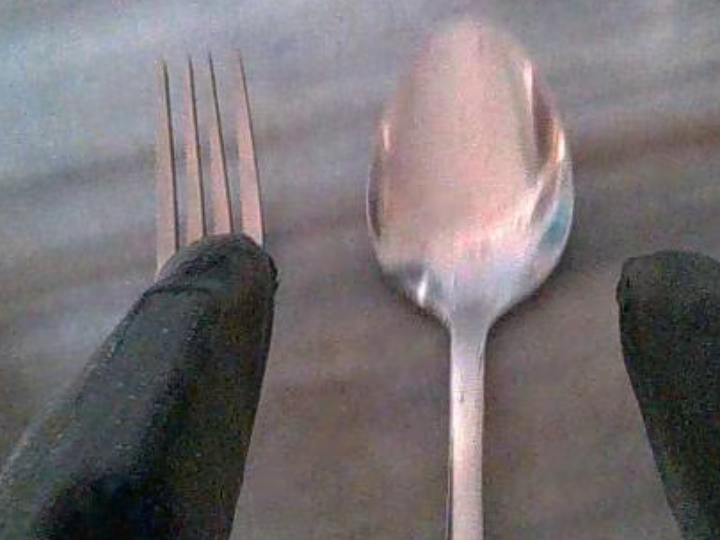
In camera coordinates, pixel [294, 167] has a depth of 15 cm.
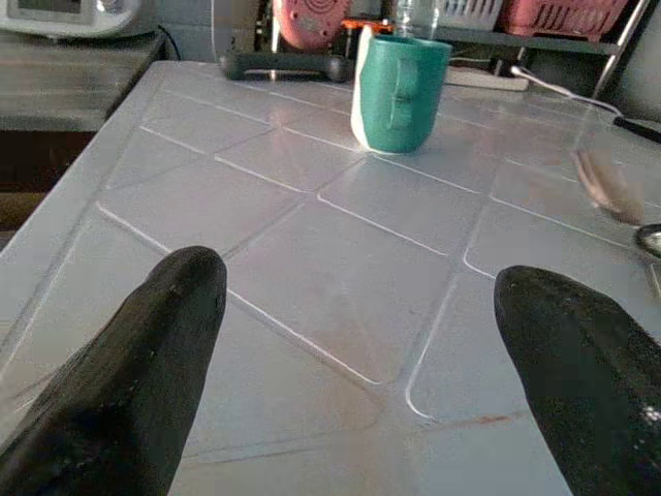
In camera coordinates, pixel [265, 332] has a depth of 17 cm.
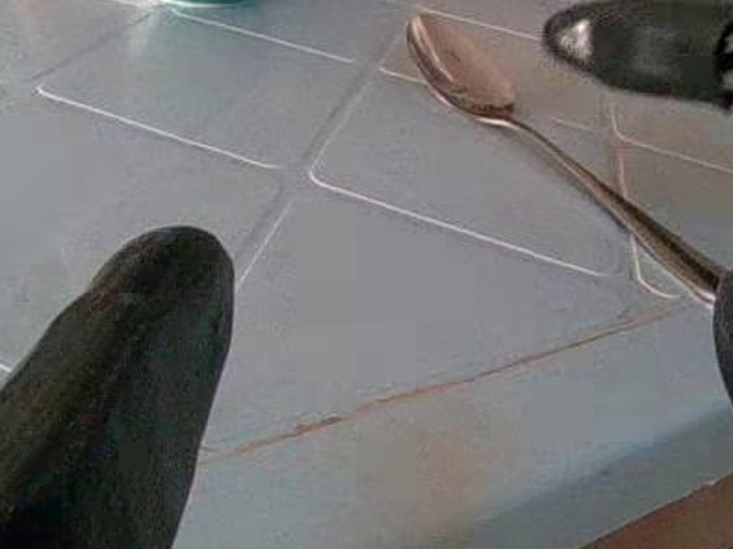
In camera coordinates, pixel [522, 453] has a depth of 16 cm.
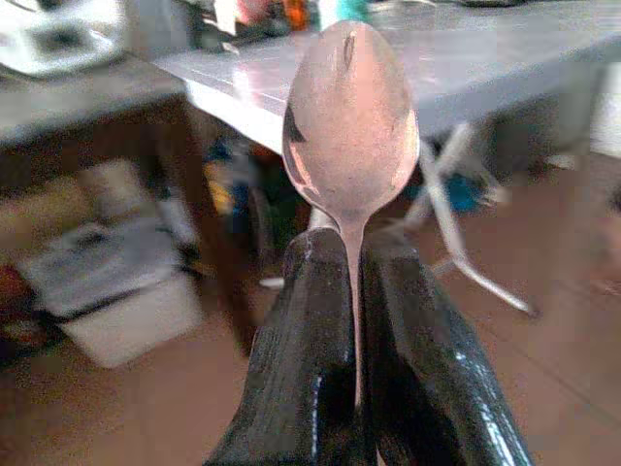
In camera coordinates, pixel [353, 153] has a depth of 11 cm.
